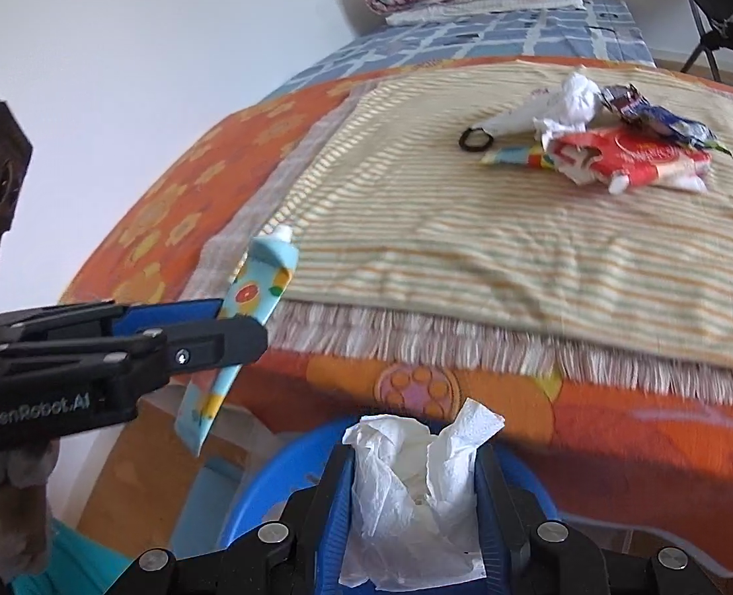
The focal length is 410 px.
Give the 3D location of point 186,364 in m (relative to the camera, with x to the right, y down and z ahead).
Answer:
(-0.064, 0.022, 0.132)

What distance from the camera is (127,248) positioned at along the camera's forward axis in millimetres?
615

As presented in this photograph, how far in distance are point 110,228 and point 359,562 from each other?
3.002 feet

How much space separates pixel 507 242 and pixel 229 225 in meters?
0.319

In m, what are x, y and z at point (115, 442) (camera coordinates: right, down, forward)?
(-0.591, 0.308, 0.768)

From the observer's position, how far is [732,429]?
142mm

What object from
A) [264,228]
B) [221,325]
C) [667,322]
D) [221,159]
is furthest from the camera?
[221,159]

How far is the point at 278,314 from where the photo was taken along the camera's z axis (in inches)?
12.40

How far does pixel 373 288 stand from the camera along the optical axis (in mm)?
289

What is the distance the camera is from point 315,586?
0.193 ft

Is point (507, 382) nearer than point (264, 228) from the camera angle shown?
Yes

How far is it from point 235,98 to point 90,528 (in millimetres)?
1126

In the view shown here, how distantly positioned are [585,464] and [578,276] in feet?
0.381

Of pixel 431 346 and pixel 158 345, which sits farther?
pixel 431 346

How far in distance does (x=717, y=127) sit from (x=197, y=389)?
0.523 metres

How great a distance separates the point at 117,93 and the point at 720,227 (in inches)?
41.65

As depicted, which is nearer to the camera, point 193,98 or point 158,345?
point 158,345

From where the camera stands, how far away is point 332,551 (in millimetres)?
74

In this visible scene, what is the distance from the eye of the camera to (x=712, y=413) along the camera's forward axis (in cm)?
15.3

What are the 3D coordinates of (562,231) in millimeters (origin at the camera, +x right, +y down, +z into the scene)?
(135, -50, 259)

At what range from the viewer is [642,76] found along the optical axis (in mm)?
400

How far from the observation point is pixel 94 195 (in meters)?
0.728

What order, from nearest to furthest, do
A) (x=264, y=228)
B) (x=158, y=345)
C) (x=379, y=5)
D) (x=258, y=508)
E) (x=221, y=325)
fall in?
1. (x=158, y=345)
2. (x=221, y=325)
3. (x=258, y=508)
4. (x=264, y=228)
5. (x=379, y=5)
